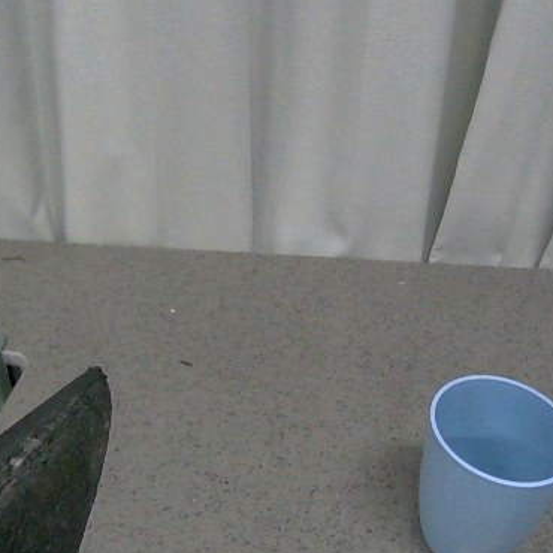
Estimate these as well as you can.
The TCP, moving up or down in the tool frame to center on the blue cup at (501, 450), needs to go 20.9 centimeters down.
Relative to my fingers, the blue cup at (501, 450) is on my right.
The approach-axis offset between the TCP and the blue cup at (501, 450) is 19.2 centimeters.
